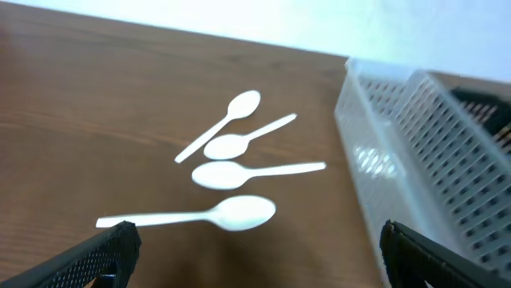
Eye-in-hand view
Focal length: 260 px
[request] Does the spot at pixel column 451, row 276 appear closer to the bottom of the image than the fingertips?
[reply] yes
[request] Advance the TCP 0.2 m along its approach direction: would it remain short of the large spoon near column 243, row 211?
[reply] no
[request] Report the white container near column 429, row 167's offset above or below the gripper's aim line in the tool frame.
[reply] down: 0.104 m
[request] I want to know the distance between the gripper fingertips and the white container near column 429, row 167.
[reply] approximately 0.334 m
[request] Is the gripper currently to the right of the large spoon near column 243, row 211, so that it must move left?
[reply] yes
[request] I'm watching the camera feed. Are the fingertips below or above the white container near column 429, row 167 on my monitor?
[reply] below
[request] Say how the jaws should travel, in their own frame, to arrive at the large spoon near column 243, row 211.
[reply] left: 0.013 m; down: 0.103 m; forward: 0.134 m
